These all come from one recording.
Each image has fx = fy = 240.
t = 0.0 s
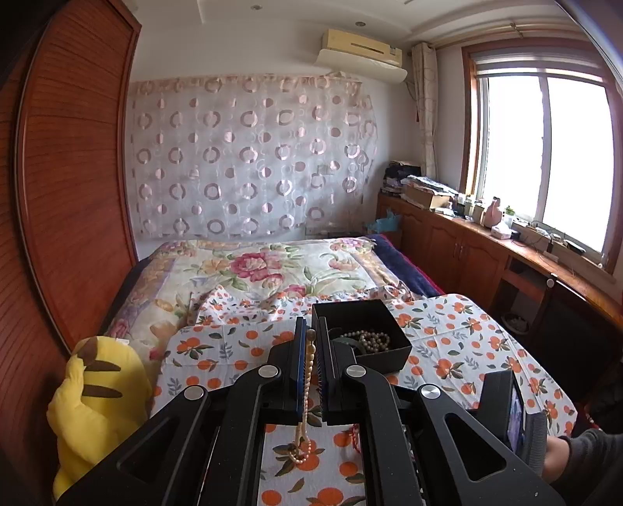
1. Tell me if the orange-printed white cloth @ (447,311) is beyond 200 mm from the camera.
Yes.
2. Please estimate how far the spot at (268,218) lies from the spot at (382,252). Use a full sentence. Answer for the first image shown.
The spot at (382,252) lies at a distance from the spot at (268,218) of about 1149 mm.
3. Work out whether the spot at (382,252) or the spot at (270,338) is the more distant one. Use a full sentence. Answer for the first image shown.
Of the spot at (382,252) and the spot at (270,338), the more distant from the viewpoint is the spot at (382,252).
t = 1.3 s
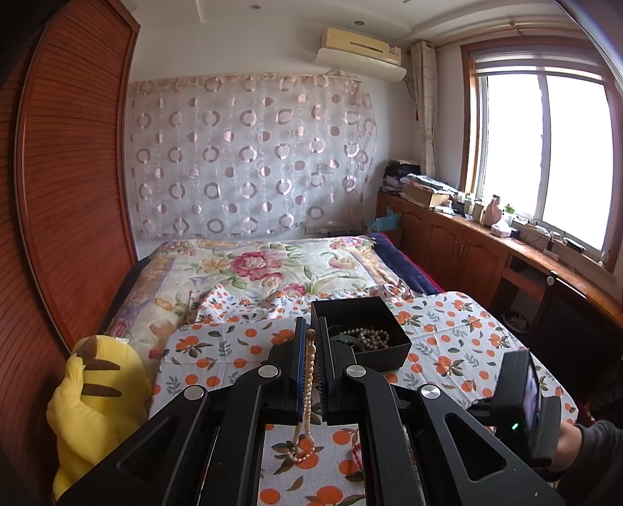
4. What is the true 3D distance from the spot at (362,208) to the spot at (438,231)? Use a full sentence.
The distance of the spot at (362,208) from the spot at (438,231) is about 896 mm.
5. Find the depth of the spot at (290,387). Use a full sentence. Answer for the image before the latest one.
The spot at (290,387) has a depth from the camera of 72 mm.
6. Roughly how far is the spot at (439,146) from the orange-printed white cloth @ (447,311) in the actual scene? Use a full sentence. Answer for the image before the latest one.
The estimated distance from the orange-printed white cloth @ (447,311) to the spot at (439,146) is 2094 mm.
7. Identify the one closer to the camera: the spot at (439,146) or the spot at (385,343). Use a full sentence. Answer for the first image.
Of the spot at (439,146) and the spot at (385,343), the one in front from the camera's view is the spot at (385,343).
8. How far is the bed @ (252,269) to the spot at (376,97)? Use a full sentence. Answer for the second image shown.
Going straight from the bed @ (252,269) to the spot at (376,97) covers 2057 mm.
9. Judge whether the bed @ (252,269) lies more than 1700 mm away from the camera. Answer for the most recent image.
No.
